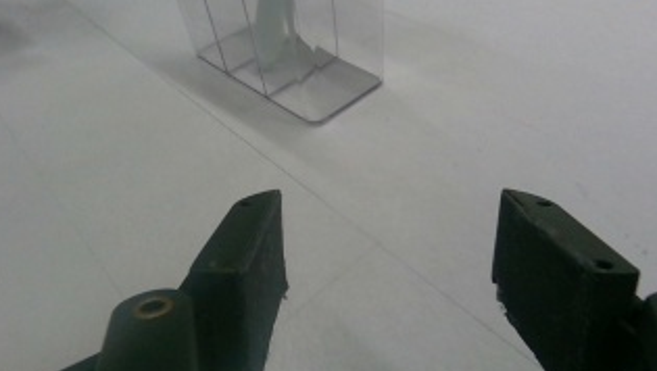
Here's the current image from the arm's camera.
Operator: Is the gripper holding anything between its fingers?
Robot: No, nothing.
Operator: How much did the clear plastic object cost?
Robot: Can't tell from the photo.
Operator: What's the distance from my viewpoint to the surface at (655, 355)? Give it in centimeters.
Robot: 6.0
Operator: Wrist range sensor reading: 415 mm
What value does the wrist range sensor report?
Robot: 415 mm
Operator: Depth difference? the holder @ (280, 21) vs. the surface at (59, 307). Give it in centimeters.
Robot: 3.2
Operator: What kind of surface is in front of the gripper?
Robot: It is a plain white surface with a few thin, faint lines on it.
Operator: Compute the depth of the surface at (53, 246) in camera coordinates. Give it in centimeters.
Robot: 20.9
Operator: What's farther from the viewpoint: the surface at (224, 144) or the surface at (455, 297)?
Robot: surface at (224, 144)
